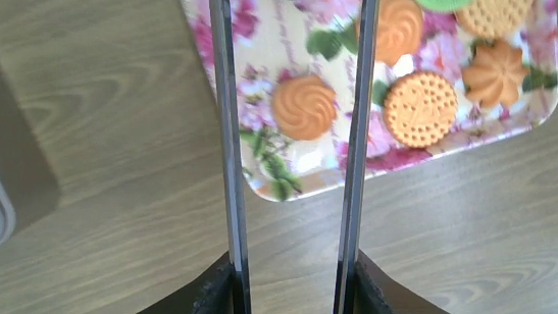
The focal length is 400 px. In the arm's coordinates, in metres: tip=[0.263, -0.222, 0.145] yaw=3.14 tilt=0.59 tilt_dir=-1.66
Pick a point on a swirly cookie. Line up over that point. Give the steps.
Swirly cookie: at (400, 27)
Going straight down, the gripper lands at: (285, 177)
Offset right in the image ≈ 0.071 m
Offset up in the image ≈ 0.095 m
Image right, in the arm's axes = (cos(yaw), sin(yaw)) = (cos(3.14), sin(3.14)) = (-1.000, 0.002)
Image up, in the arm's axes = (-sin(yaw), cos(yaw)) = (-0.002, -1.000)
Move = offset right × image right + offset up × image up = 0.071 × (-1.000, 0.002) + 0.095 × (-0.002, -1.000) = (-0.071, -0.095) m
Goal = tip + move = (0.263, -0.222) + (-0.071, -0.095) = (0.192, -0.317) m
Length of the move = √((-0.071)² + (-0.095)²) = 0.119 m
Lined up already (within 0.02 m)? 0.119 ≥ 0.02, so no
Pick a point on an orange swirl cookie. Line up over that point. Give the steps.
Orange swirl cookie: at (305, 113)
Going straight down, the gripper lands at: (285, 177)
Offset right in the image ≈ 0.013 m
Offset up in the image ≈ 0.044 m
Image right, in the arm's axes = (cos(yaw), sin(yaw)) = (cos(3.14), sin(3.14)) = (-1.000, 0.002)
Image up, in the arm's axes = (-sin(yaw), cos(yaw)) = (-0.002, -1.000)
Move = offset right × image right + offset up × image up = 0.013 × (-1.000, 0.002) + 0.044 × (-0.002, -1.000) = (-0.013, -0.044) m
Goal = tip + move = (0.263, -0.222) + (-0.013, -0.044) = (0.250, -0.266) m
Length of the move = √((-0.013)² + (-0.044)²) = 0.046 m
Lined up already (within 0.02 m)? 0.046 ≥ 0.02, so no
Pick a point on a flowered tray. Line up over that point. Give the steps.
Flowered tray: at (285, 38)
Going straight down, the gripper lands at: (285, 177)
Offset right in the image ≈ 0.002 m
Offset up in the image ≈ 0.090 m
Image right, in the arm's axes = (cos(yaw), sin(yaw)) = (cos(3.14), sin(3.14)) = (-1.000, 0.002)
Image up, in the arm's axes = (-sin(yaw), cos(yaw)) = (-0.002, -1.000)
Move = offset right × image right + offset up × image up = 0.002 × (-1.000, 0.002) + 0.090 × (-0.002, -1.000) = (-0.002, -0.090) m
Goal = tip + move = (0.263, -0.222) + (-0.002, -0.090) = (0.261, -0.312) m
Length of the move = √((-0.002)² + (-0.090)²) = 0.090 m
Lined up already (within 0.02 m)? 0.090 ≥ 0.02, so no
